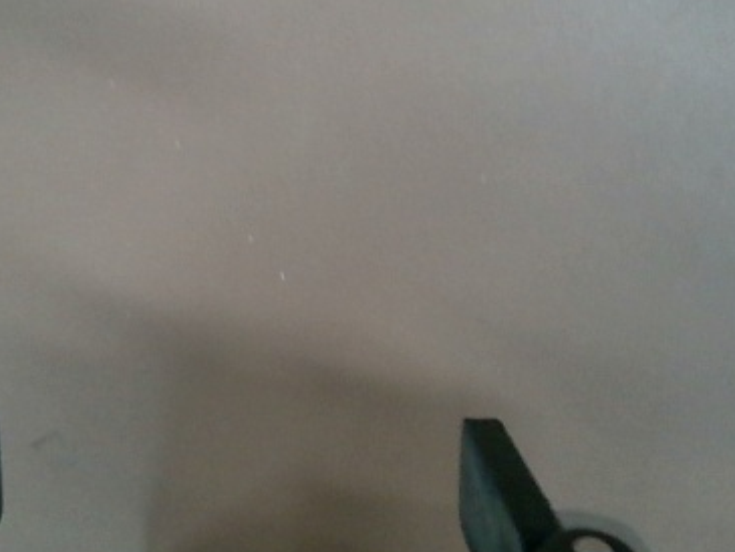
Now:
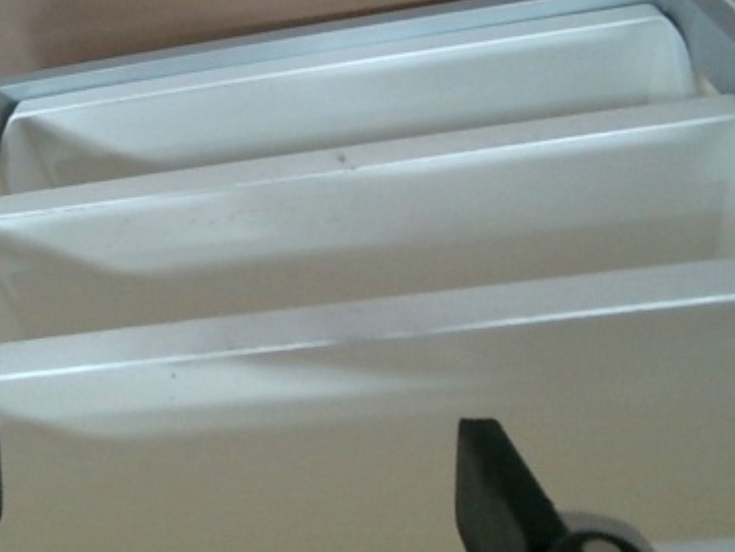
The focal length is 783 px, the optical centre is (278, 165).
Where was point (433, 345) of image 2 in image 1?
out of view
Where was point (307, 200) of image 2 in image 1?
out of view
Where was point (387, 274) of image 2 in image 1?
out of view
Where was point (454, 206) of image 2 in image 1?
out of view
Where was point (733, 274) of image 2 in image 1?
out of view
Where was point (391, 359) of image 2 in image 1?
out of view
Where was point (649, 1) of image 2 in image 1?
out of view
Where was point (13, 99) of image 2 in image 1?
out of view
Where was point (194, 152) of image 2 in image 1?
out of view
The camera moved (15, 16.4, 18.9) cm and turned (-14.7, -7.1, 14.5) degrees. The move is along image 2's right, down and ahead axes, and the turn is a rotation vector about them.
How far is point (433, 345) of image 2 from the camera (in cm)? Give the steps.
Match in image 1: out of view, so can't triangulate
Depth ≈ 18.1 cm
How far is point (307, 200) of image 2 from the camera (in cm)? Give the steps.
Match in image 1: out of view, so can't triangulate
Depth ≈ 24.4 cm
